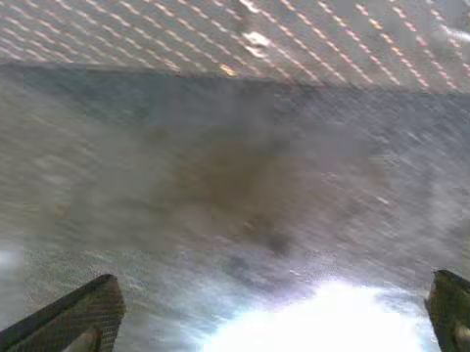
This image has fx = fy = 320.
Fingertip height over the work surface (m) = 0.181
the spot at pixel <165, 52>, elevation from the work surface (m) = 0.029
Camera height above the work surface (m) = 0.283
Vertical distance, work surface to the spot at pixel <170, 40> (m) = 0.046
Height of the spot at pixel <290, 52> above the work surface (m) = 0.041
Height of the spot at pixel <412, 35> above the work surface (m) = 0.071
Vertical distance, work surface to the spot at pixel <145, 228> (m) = 0.000
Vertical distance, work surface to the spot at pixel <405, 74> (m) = 0.023
